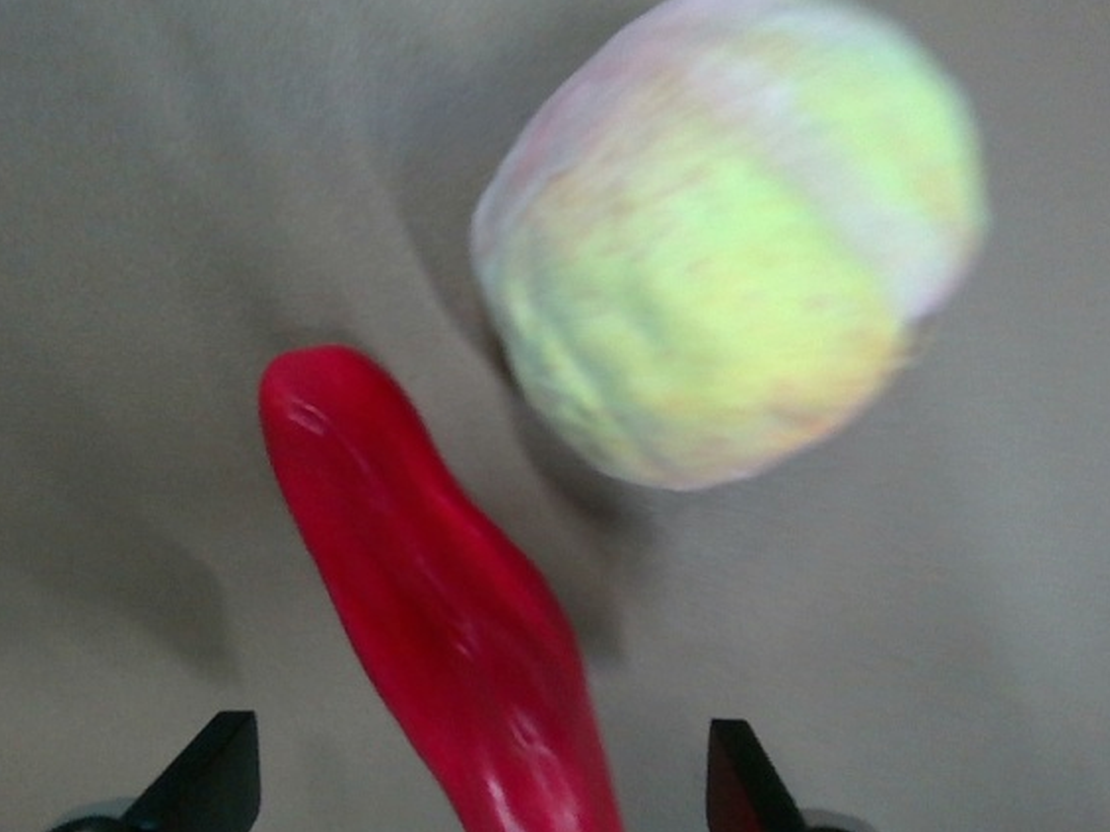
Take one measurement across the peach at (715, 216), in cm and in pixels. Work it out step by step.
Real size ≈ 7.1 cm
Edges: (573, 74), (884, 385)
Apparent size = sqrt((884 - 573)^2 + (385 - 74)^2) = 440 px
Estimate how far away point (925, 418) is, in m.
0.173
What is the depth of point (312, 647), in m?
0.171
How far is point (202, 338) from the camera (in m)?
0.152
